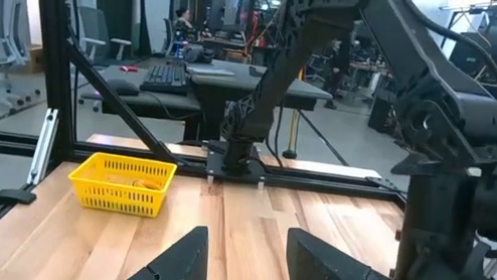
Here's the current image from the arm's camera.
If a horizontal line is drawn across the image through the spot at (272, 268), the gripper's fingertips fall above it.
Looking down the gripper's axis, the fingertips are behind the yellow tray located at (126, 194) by 37.7 centimeters.
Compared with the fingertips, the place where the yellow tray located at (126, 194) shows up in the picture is higher.
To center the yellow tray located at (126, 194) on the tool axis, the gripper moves 16.4 centimeters to the left and 14.2 centimeters down.
